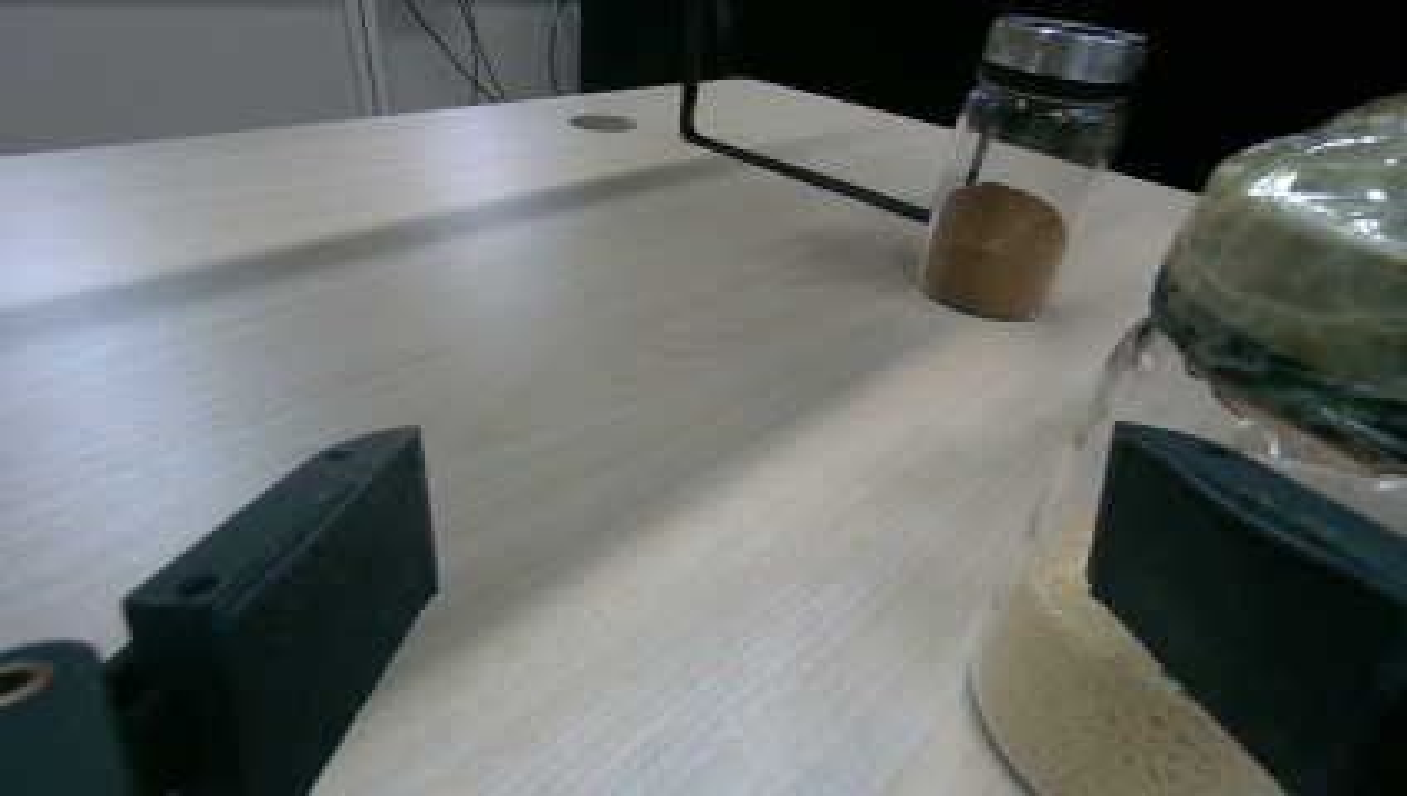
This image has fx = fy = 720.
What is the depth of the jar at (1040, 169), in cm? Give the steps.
True size ≈ 5.6 cm
Edges: (949, 144), (1093, 185)
Size in pixels = √((1093 - 949)² + (185 - 144)²) = 150 px
Depth = focal length × true size / size in pixels = 720 × 5.6 / 150 = 26.9 cm
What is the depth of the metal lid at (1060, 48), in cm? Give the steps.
True size ≈ 5.2 cm
Edges: (990, 37), (1144, 62)
Size in pixels = √((1144 - 990)² + (62 - 37)²) = 156 px
Depth = focal length × true size / size in pixels = 720 × 5.2 / 156 = 24.0 cm
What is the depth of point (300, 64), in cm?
142.8
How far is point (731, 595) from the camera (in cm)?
16.5
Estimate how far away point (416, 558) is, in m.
0.080
